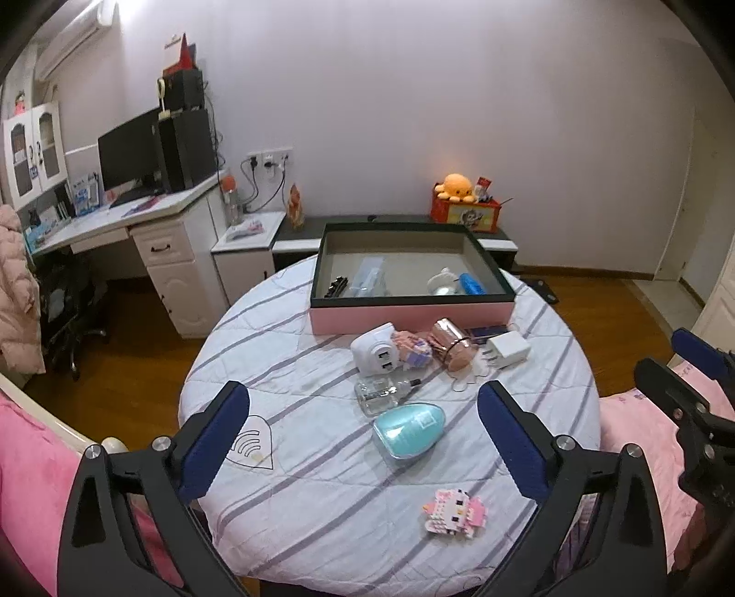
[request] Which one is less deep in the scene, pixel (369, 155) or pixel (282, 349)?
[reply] pixel (282, 349)
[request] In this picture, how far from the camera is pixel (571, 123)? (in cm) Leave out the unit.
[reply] 108.8
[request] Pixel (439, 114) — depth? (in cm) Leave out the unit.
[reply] 115.7
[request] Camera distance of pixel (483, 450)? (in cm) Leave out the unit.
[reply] 24.0
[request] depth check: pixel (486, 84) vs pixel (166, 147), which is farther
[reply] pixel (486, 84)
